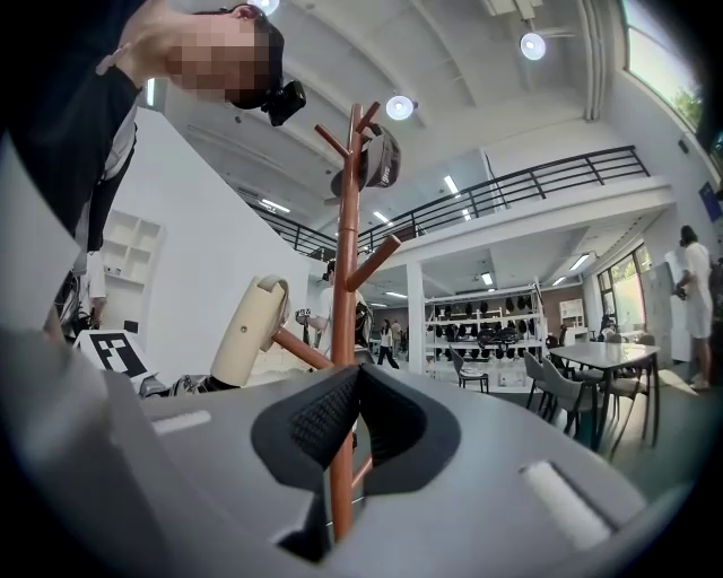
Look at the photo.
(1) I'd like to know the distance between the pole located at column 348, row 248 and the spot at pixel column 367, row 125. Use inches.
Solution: It comes to 14.5 inches.
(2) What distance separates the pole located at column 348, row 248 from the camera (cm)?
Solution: I'd estimate 25.5 centimetres.
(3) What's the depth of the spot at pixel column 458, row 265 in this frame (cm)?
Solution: I'd say 358.0 centimetres.
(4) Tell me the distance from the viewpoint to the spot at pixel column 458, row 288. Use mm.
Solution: Roughly 4833 millimetres from the viewpoint.
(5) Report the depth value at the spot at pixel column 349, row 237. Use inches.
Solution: It's 10.2 inches away.
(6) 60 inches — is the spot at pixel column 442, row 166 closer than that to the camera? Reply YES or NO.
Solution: NO
